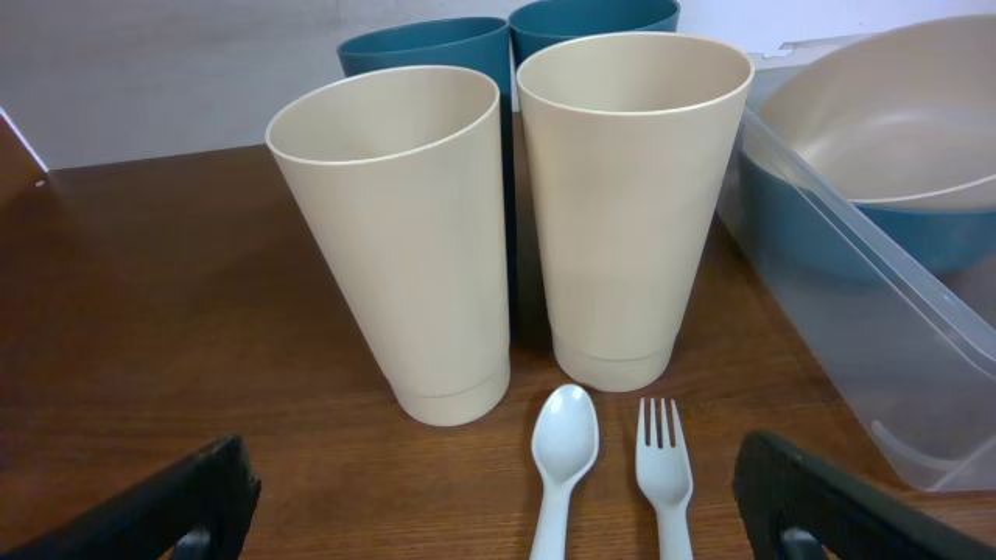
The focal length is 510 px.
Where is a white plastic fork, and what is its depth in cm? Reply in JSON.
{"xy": [662, 453], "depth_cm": 24.7}
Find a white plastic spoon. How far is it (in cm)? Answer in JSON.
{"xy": [565, 434], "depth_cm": 25.7}
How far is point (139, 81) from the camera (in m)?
0.565
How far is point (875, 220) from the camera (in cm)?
27.0
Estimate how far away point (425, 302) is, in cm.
20.8
